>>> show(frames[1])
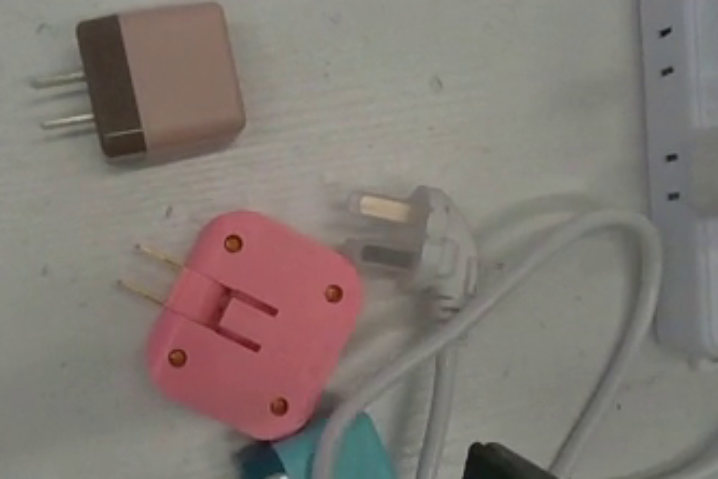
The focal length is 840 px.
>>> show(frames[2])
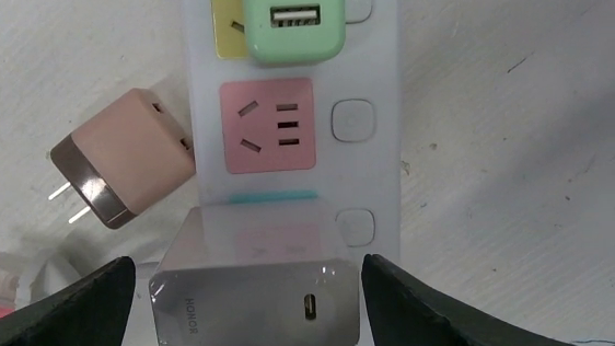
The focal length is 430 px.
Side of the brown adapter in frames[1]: left.
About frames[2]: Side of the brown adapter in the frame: left.
